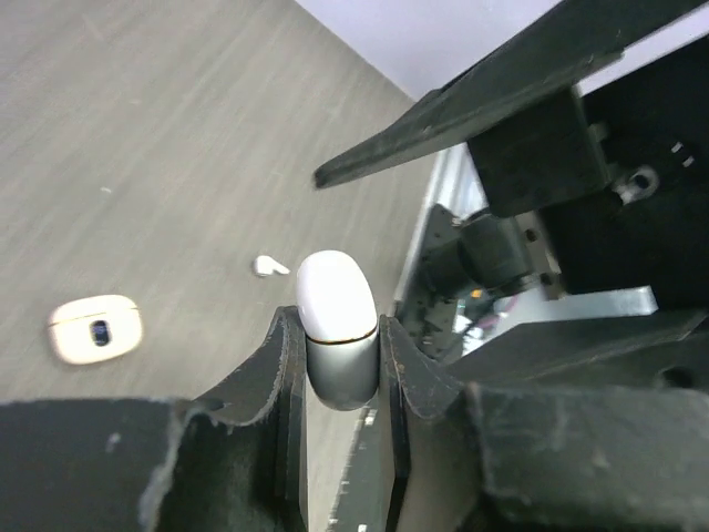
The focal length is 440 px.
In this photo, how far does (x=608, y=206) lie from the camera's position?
0.16m

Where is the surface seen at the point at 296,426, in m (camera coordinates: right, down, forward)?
(-0.013, 0.034, 0.094)

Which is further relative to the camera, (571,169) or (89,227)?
(89,227)

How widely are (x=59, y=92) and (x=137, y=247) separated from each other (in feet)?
0.48

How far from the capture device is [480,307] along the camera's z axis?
54.3 centimetres

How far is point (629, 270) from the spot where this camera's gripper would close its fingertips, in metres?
0.10

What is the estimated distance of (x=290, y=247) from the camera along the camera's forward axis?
42.9 centimetres

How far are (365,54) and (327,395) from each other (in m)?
0.62

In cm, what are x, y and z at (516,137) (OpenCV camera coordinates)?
(6.1, -4.9, 16.4)

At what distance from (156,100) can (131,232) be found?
0.14m

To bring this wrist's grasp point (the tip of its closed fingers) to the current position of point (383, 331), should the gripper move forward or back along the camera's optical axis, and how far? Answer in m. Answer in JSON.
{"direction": "back", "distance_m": 0.027}

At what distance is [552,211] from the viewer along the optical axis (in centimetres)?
17.4

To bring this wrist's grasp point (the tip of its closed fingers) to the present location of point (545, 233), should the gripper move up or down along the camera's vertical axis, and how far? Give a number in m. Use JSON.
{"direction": "up", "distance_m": 0.033}

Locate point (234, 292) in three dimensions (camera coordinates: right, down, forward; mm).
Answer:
(-107, 21, 382)

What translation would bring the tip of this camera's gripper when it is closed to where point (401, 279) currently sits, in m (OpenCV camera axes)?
(0.056, -0.005, 0.347)

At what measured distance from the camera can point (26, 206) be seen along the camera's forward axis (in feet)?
1.04

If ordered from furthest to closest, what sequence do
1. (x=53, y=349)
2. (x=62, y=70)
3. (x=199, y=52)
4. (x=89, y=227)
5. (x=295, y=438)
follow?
(x=199, y=52) > (x=62, y=70) > (x=89, y=227) > (x=53, y=349) > (x=295, y=438)

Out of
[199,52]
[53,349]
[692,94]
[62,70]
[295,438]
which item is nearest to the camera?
[295,438]

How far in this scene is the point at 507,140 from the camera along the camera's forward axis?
167 mm

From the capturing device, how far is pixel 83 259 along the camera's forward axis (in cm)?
32.6

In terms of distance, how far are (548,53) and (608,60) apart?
1.6cm

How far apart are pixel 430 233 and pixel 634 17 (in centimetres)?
42.4

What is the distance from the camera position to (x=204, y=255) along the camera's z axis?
37.8cm

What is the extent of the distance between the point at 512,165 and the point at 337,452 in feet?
1.00

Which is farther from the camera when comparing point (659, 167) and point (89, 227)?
point (89, 227)

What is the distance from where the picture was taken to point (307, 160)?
0.48 metres
